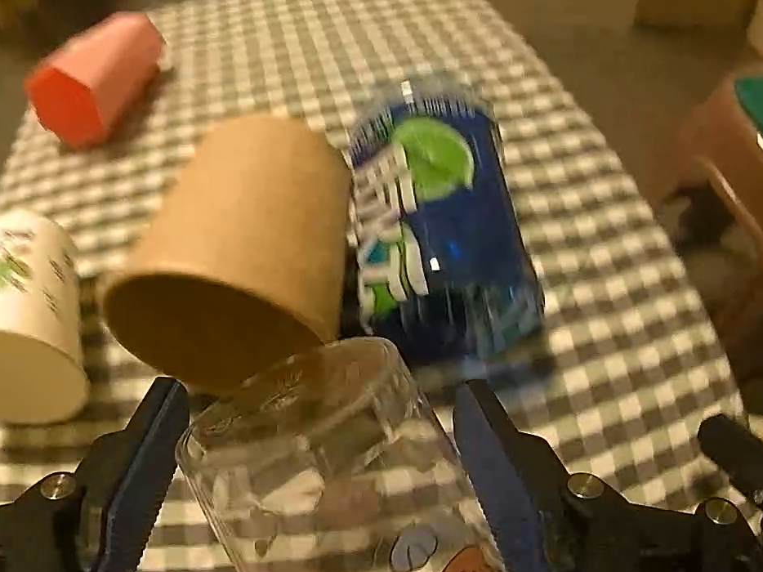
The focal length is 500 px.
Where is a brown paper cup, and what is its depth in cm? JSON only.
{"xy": [241, 248], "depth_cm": 14.6}
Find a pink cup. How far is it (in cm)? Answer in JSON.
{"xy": [102, 80], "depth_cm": 28.1}
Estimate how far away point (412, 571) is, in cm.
8.6
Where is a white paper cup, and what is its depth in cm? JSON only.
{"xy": [12, 321], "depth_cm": 16.1}
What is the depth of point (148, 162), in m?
0.29
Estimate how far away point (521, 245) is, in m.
0.17
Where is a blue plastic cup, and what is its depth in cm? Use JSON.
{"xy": [443, 223], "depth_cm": 16.0}
